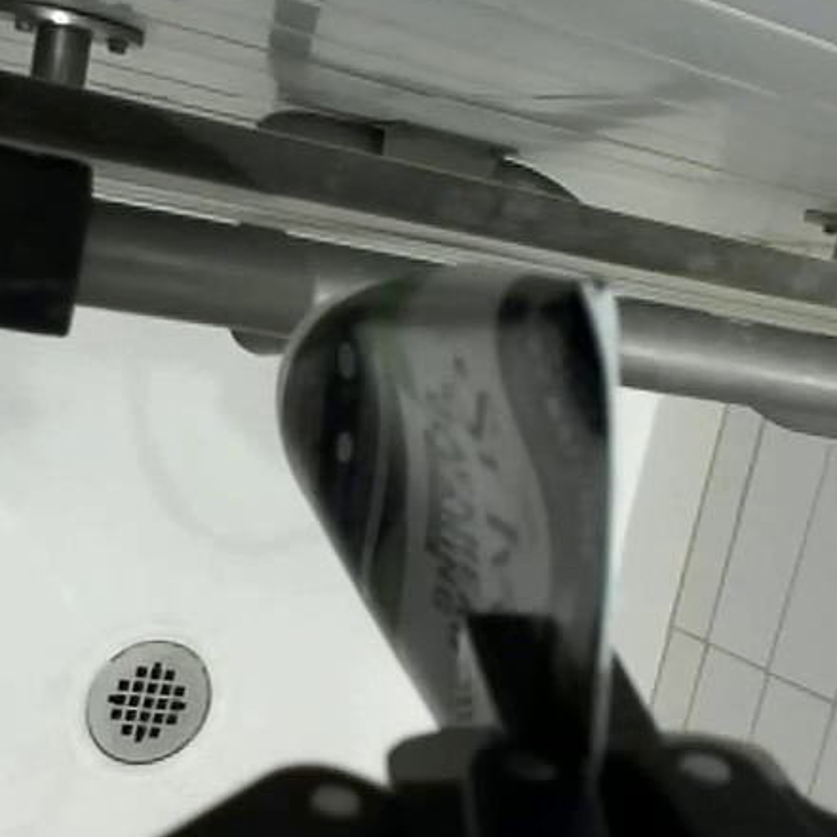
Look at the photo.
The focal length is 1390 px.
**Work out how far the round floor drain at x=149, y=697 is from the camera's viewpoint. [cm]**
Approximately 125 centimetres.

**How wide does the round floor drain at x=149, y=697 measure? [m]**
Best guess: 0.11 metres.

